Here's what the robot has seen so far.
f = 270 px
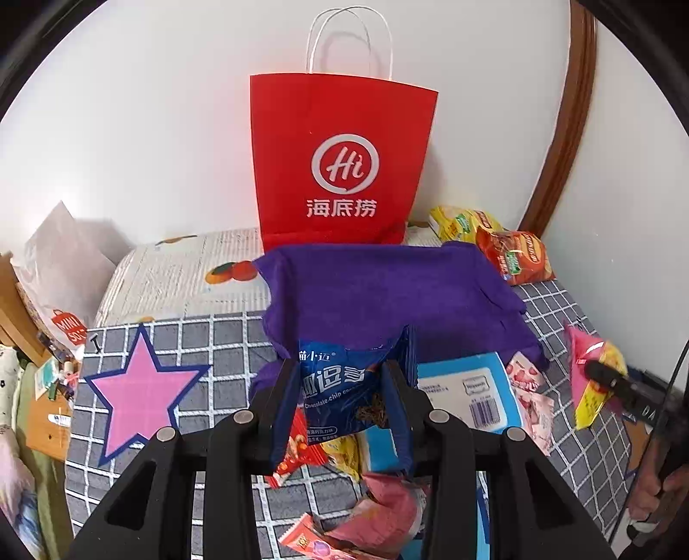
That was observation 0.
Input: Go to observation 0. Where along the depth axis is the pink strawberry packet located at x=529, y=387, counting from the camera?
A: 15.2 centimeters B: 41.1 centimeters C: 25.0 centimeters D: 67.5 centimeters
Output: C
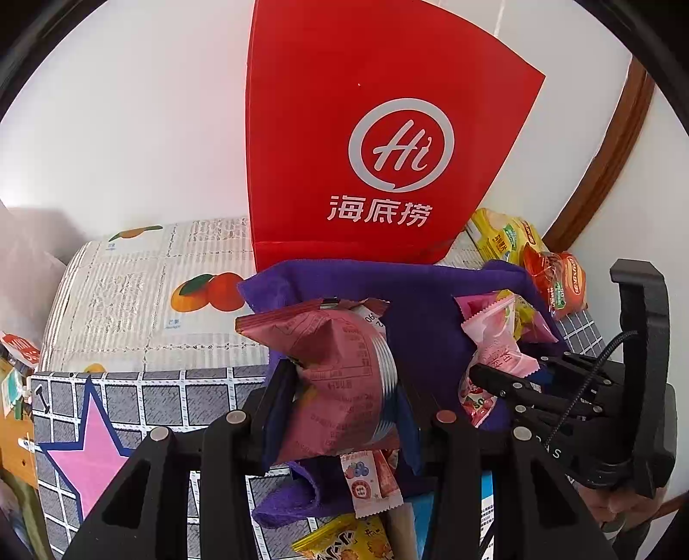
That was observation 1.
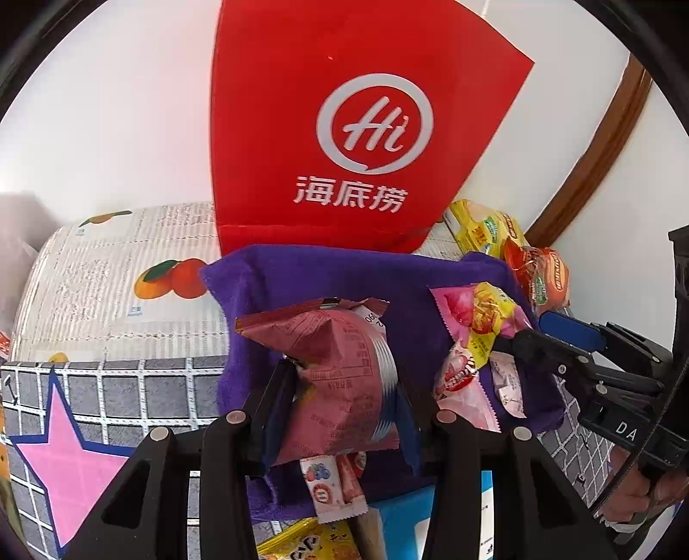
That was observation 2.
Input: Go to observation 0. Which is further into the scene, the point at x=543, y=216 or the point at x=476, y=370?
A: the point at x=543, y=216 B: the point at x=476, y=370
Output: A
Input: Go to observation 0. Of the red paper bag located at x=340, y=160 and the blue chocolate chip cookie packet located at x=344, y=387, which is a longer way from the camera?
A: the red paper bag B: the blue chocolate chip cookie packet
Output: A
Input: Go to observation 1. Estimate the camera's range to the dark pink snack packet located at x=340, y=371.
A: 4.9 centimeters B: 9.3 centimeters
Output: B
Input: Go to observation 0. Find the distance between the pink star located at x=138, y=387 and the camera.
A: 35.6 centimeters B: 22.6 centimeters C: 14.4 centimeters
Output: B
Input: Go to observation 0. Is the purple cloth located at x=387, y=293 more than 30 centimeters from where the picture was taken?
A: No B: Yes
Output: B
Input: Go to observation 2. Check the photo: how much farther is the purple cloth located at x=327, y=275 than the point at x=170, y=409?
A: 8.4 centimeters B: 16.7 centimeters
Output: A
